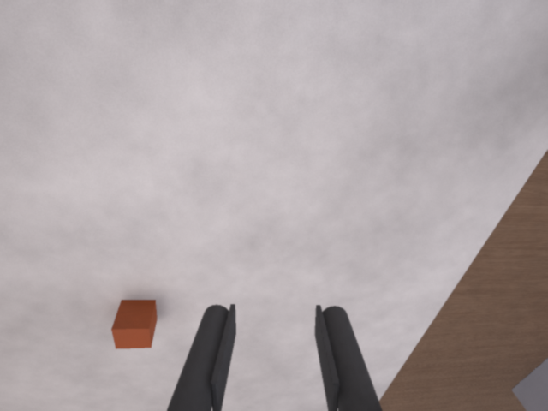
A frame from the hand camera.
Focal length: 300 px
does the surface at column 450, row 148 sit closer to the lens than the surface at column 101, row 288 does
Yes or no? Answer: Yes.
Say which is nearer to the lens: the surface at column 256, row 83 or the block located at column 134, row 324. Answer: The surface at column 256, row 83.
Tell me the depth offset from the surface at column 136, row 217 to the surface at column 259, row 332. Measure in m. Answer: 0.102 m.
